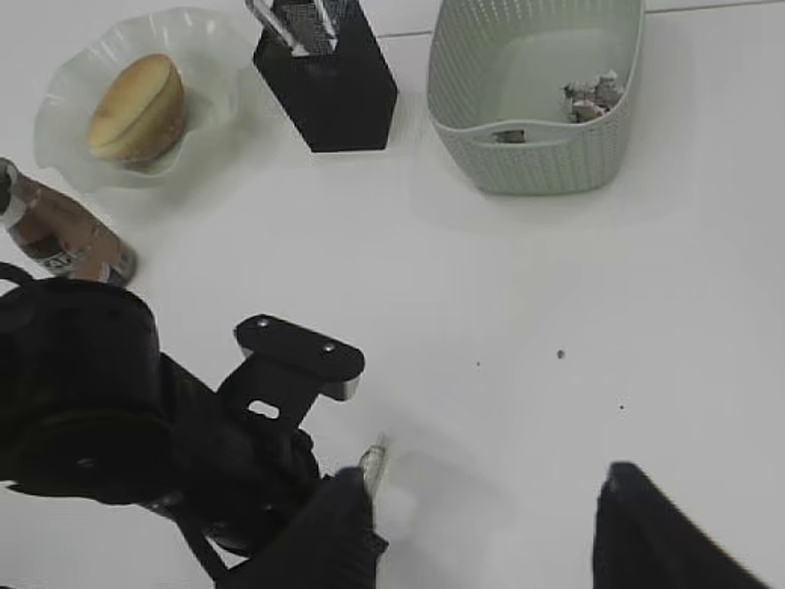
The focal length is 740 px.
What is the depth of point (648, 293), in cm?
53.3
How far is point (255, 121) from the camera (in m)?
0.71
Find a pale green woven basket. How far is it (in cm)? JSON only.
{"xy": [536, 95], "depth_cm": 64.2}
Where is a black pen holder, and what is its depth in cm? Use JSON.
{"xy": [328, 80], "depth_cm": 58.7}
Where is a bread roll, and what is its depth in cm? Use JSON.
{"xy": [138, 107], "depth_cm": 67.2}
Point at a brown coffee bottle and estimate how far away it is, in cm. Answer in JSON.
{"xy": [68, 246], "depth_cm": 59.1}
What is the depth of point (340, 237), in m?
0.62
